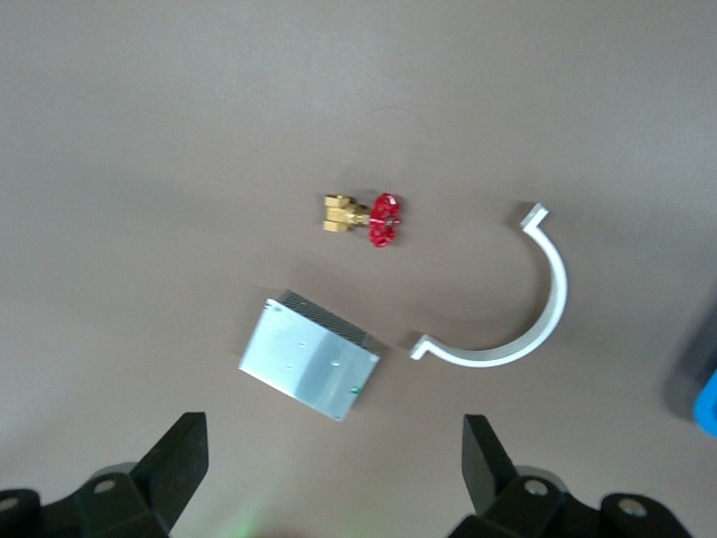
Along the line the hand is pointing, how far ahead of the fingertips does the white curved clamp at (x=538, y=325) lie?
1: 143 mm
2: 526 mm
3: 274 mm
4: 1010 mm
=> 3
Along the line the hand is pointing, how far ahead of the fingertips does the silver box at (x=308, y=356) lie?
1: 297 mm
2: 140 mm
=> 1
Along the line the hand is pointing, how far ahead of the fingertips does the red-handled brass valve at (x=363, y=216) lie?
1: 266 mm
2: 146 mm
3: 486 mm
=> 1
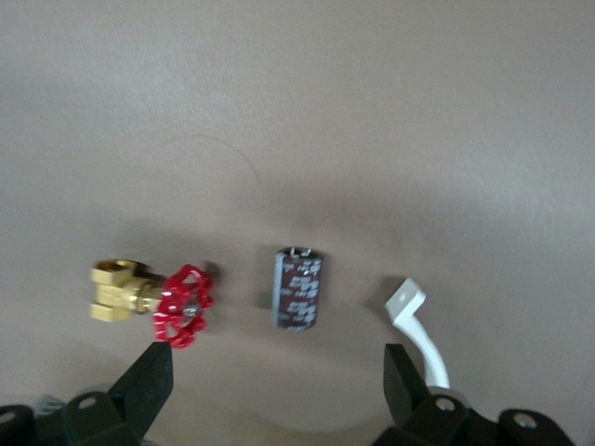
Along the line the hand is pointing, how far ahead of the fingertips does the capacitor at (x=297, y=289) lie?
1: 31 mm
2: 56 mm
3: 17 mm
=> 2
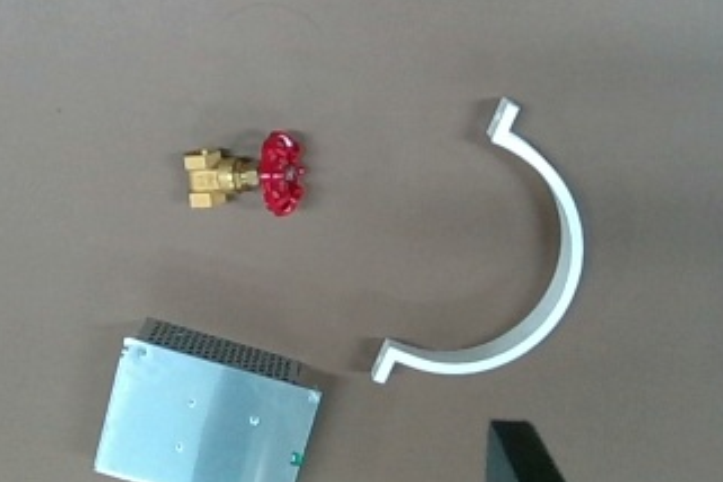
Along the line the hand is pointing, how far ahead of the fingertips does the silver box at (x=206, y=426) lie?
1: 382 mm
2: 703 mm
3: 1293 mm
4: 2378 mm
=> 1
